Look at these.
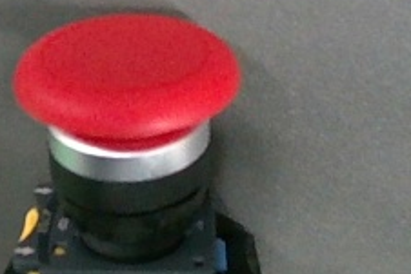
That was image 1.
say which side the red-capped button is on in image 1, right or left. left
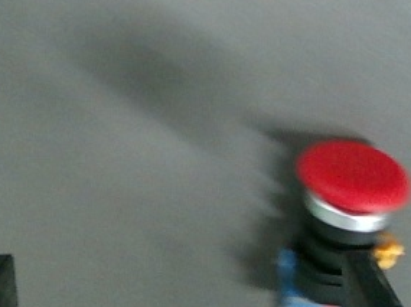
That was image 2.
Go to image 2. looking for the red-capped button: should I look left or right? right
